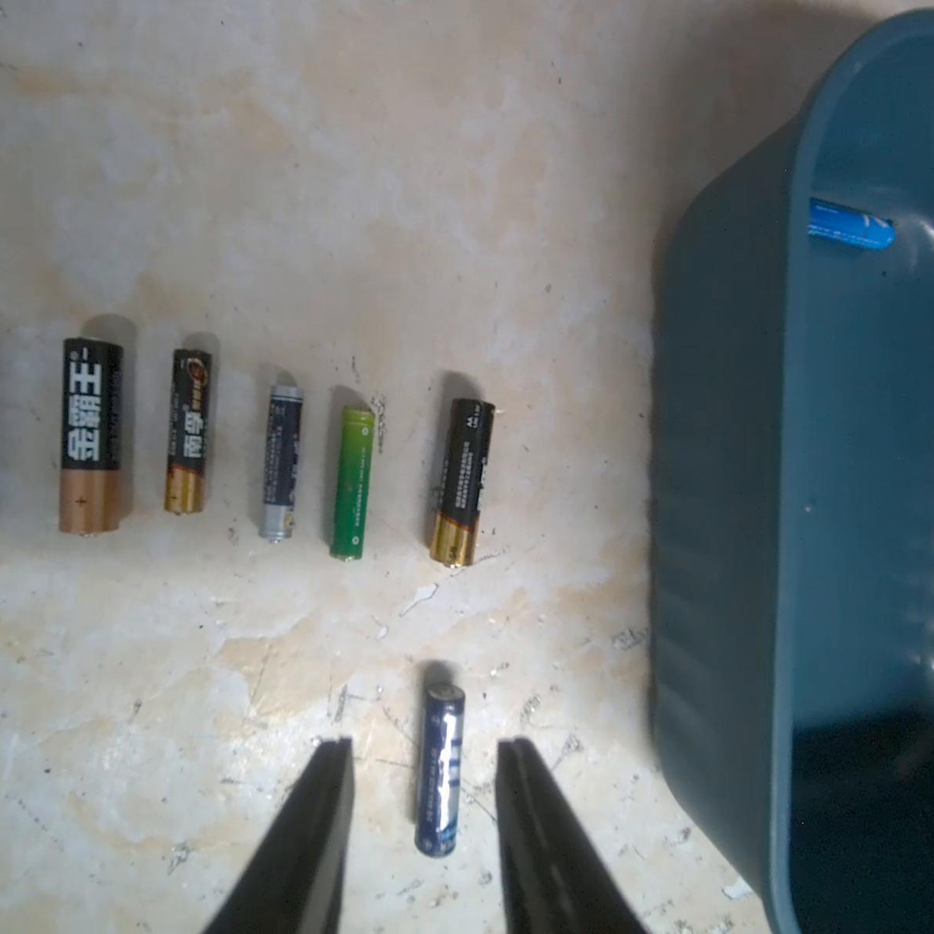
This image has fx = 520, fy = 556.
| planar TCP move to the dark battery near [189, 361] (inches) | left 2.7, up 1.9 |
| gap fingertips the black battery near [444, 695] (inches) | 2.9 |
